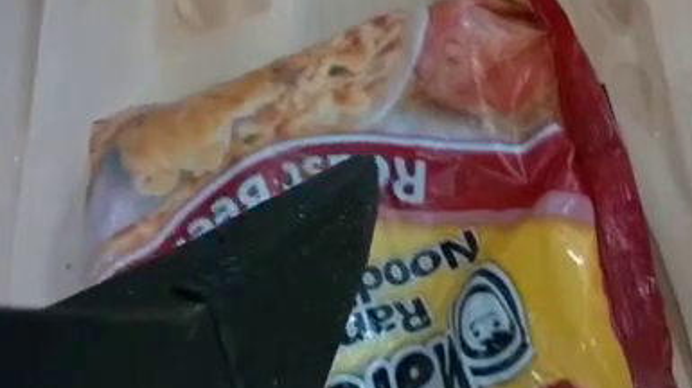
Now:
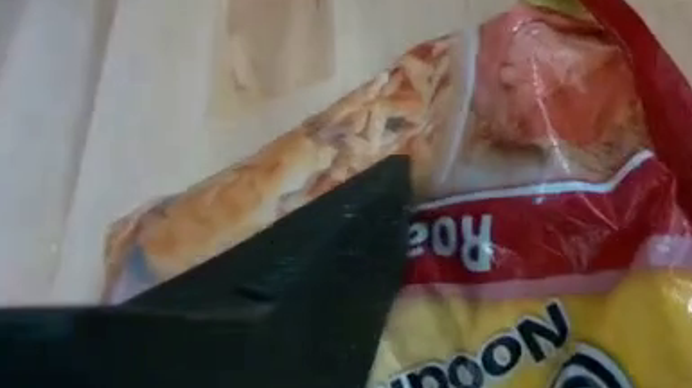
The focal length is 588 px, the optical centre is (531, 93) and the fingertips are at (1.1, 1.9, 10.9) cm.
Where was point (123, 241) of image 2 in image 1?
[104, 141]
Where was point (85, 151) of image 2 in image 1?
[36, 73]
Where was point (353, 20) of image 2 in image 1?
out of view
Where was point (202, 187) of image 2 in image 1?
[175, 106]
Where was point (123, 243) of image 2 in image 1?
[104, 142]
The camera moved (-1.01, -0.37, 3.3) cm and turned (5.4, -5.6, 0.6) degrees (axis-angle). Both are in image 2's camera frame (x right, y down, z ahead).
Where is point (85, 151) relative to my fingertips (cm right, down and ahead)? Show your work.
Match in image 1: (36, 73)
Lens distortion: small
Corrected for the turn = (36, 73) rotated by (-5.4, 5.6, -0.6) degrees = (126, 132)
Shift in x = 126 - 85 = 41 px
Pixels from centre = 126 - 531 = -405 px
Depth = (focal length * move right - pixels from centre * move ahead) / shift = (588 * (-1.01) - (-405) * 3.3) / 41 = (-593.88 - (-1336.5)) / 41 = 742.62 / 41 = 18.1 cm
Right of the camera ~ -13.9 cm
Down from the camera ~ 1.8 cm
Offset = (right, down, depth) - fingertips = (-13.9, 1.8, 18.1) - (1.1, 1.9, 10.9) = (-15.0, -0.1, 7.2) cm
Between the fingers? no
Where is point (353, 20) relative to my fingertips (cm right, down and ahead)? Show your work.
Match in image 1: out of view, so can't triangulate
Depth by eye ~ 17.3 cm
Right of the camera = (x - centre x) * depth / focal length = (353 - 531) * 17.3 / 588 = -5.2 cm
Down from the camera = (y - centre y) * depth / focal length = (20 - 93) * 17.3 / 588 = -2.1 cm
Offset = (right, down, depth) - fingertips = (-5.2, -2.1, 17.3) - (1.1, 1.9, 10.9) = (-6.3, -4.0, 6.4) cm
Between the fingers? no
